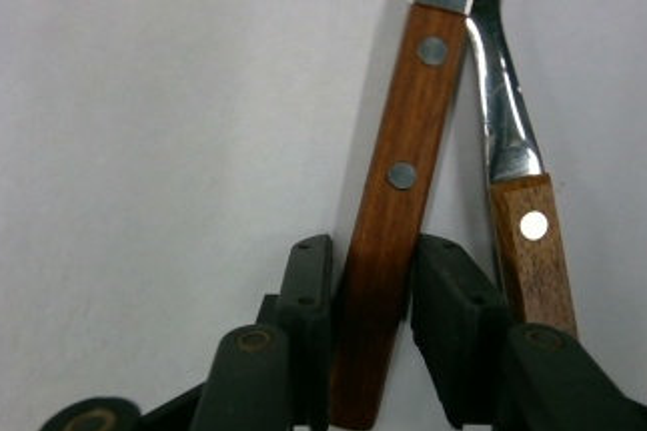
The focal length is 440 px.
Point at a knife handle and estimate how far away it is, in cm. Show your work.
Location: (531, 253)
Opposite edges: (502, 264), (563, 254)
Size in pixels = √((563 − 502)² + (264 − 254)²) = 62 px
Physical size ≈ 1.4 cm
Depth = focal length × physical size ÷ size in pixels = 440 × 1.4 ÷ 62 = 9.9 cm
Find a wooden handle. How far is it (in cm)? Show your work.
Location: (371, 299)
Opposite edges: (360, 211), (420, 225)
Size in pixels = √((420 − 360)² + (225 − 211)²) = 62 px
Physical size ≈ 1.3 cm
Depth = focal length × physical size ÷ size in pixels = 440 × 1.3 ÷ 62 = 9.2 cm
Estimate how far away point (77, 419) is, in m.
0.05
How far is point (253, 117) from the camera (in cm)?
10.7
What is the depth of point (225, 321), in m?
0.11
